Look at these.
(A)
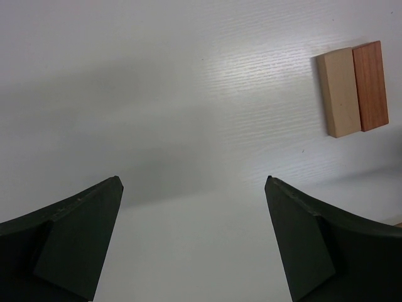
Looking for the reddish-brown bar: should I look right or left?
right
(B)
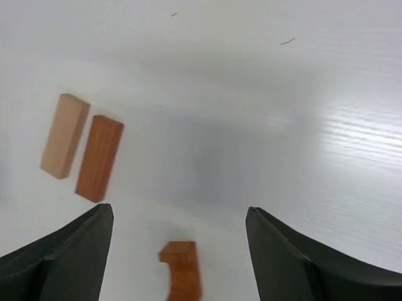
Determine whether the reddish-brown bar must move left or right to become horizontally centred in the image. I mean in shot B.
right
